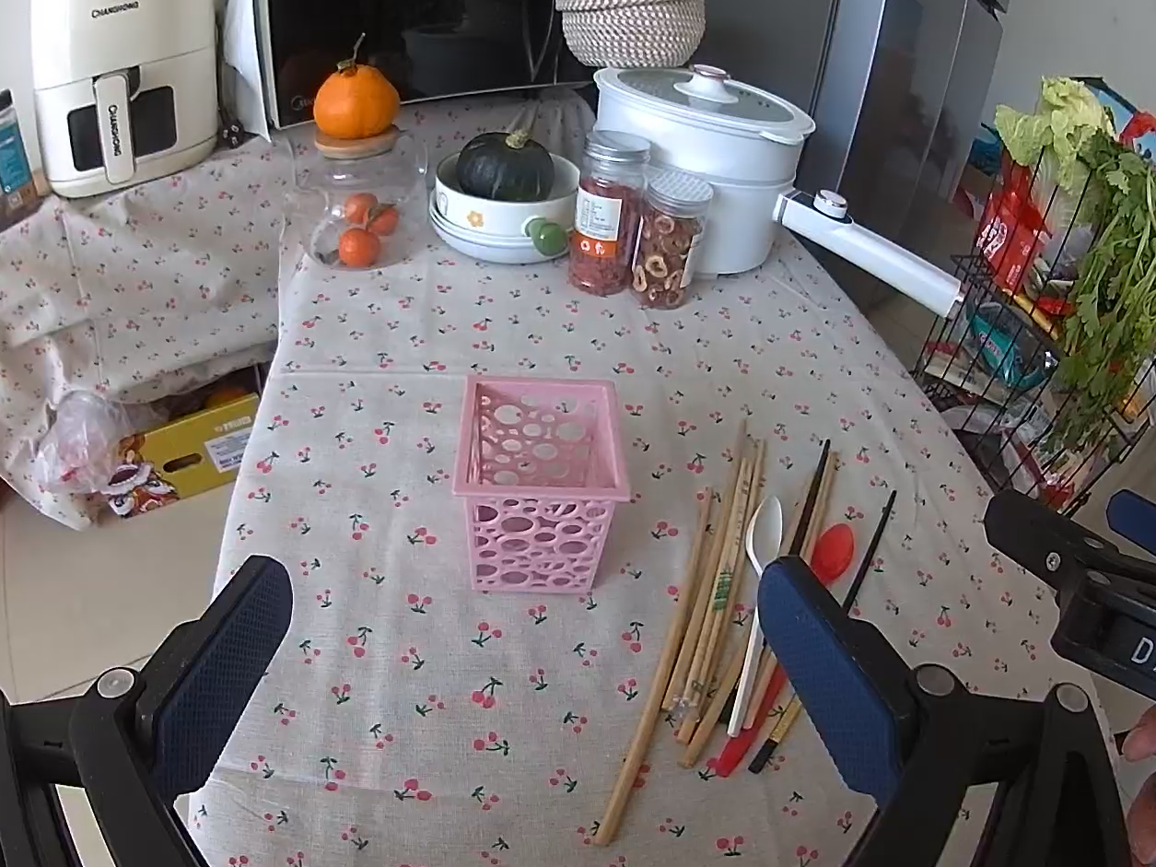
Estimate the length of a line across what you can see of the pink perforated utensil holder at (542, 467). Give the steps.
True size: about 11.8 cm
Edges: (538, 591), (544, 379)
Apparent size = sqrt((544 - 538)^2 + (591 - 379)^2) = 212 px
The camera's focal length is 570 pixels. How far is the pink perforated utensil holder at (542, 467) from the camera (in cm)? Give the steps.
Distance from the camera = focal length * true size / apparent size = 570 * 11.8 / 212 = 31.7 cm
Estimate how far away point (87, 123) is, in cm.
41.1
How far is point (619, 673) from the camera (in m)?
0.277
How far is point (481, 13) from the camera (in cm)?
56.9
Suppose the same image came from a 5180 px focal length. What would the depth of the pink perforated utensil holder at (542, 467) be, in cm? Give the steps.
Distance from the camera = focal length * true size / apparent size = 5180 * 11.8 / 212 = 288.3 cm
